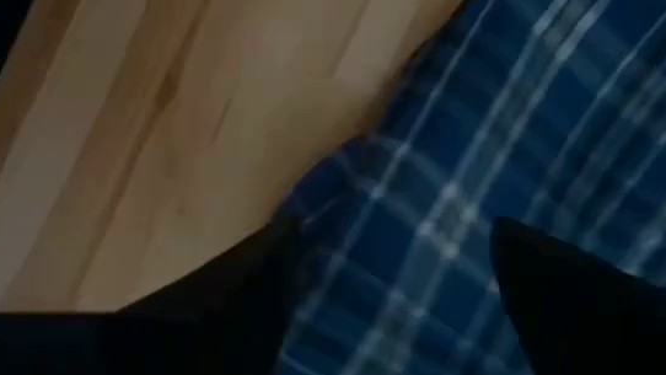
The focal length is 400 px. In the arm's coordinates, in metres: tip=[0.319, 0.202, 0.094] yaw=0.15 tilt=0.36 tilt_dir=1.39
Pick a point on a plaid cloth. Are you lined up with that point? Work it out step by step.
Plaid cloth: pixel (567, 126)
Going straight down, the gripper lands at: (375, 213)
Offset right in the picture ≈ 0.101 m
Offset up in the picture ≈ 0.037 m
Picture right, in the arm's axes = (cos(yaw), sin(yaw)) = (cos(0.15), sin(0.15)) = (0.989, 0.149)
Picture up, in the arm's axes = (-sin(yaw), cos(yaw)) = (-0.149, 0.989)
Move = offset right × picture right + offset up × picture up = 0.101 × (0.989, 0.149) + 0.037 × (-0.149, 0.989) = (0.094, 0.052) m
Target = tip + move = (0.319, 0.202) + (0.094, 0.052) = (0.413, 0.254) m
Length of the move = √(0.094² + 0.052²) = 0.107 m
Lined up (within 0.02 m)? 0.107 ≥ 0.02, so no
